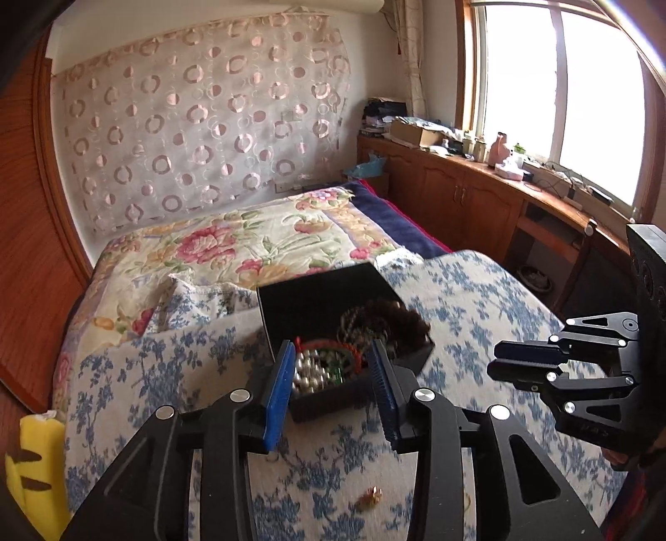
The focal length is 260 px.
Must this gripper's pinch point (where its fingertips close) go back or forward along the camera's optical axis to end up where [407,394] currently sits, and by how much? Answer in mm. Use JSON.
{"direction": "back", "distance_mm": 52}

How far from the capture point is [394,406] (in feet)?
0.241

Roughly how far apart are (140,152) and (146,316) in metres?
1.433

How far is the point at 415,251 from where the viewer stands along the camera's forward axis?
927 millimetres

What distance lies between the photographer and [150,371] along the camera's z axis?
0.226 m

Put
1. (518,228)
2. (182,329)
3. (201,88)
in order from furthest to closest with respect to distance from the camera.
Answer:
1. (201,88)
2. (518,228)
3. (182,329)

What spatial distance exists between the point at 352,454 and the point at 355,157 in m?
2.282

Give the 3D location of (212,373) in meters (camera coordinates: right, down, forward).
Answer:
(-0.124, 0.094, 0.233)

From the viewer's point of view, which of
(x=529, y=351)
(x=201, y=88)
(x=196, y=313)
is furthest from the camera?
(x=201, y=88)

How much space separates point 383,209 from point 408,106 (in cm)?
123.7

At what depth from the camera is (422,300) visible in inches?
12.47

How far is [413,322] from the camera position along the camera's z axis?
0.208 metres

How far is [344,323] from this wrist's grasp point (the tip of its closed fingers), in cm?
13.9

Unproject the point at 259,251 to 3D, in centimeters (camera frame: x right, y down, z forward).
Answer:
(-27.2, -11.8, 92.7)

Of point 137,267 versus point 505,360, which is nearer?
point 505,360

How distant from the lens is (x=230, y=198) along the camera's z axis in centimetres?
182.4

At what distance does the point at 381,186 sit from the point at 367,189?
1.748 feet

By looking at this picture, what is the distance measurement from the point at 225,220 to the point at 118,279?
1.897 feet

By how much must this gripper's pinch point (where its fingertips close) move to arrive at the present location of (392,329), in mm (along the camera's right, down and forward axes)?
(58, 10, 109)

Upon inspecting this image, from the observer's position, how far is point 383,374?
9.1 centimetres

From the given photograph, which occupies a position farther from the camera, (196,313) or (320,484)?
(196,313)

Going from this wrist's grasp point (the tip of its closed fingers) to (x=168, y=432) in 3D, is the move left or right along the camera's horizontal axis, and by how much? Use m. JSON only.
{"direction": "left", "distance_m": 0.047}

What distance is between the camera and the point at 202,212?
5.827ft

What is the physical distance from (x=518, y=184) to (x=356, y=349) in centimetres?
133.3

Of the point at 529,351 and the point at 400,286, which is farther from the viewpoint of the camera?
the point at 400,286

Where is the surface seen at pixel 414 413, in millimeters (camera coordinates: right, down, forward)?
(25, 40, 70)

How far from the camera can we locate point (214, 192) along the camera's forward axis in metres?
1.734
